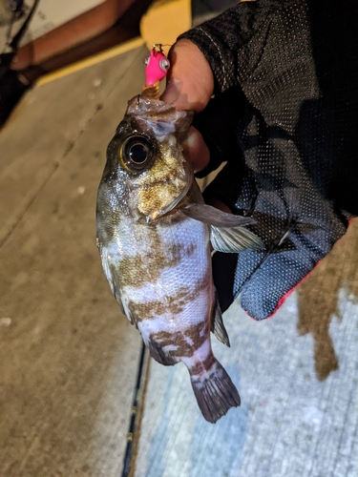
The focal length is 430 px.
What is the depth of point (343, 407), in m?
0.234
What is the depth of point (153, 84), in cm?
20.1
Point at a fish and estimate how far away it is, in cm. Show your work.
Pixel: (165, 247)
Opposite edges: (134, 98), (211, 422)
Apparent span = √((211 − 134)² + (422 − 98)²) = 333 px
True span ≈ 15.3 cm
Distance = focal length × true span ÷ apparent span = 430 × 15.3 ÷ 333 = 19.8 cm
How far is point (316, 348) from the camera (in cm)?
25.1
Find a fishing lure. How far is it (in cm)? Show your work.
Pixel: (155, 71)
Opposite edges: (151, 97), (159, 43)
Apparent span = √((159 − 151)² + (97 − 43)²) = 55 px
True span ≈ 2.6 cm
Distance = focal length × true span ÷ apparent span = 430 × 2.6 ÷ 55 = 20.3 cm
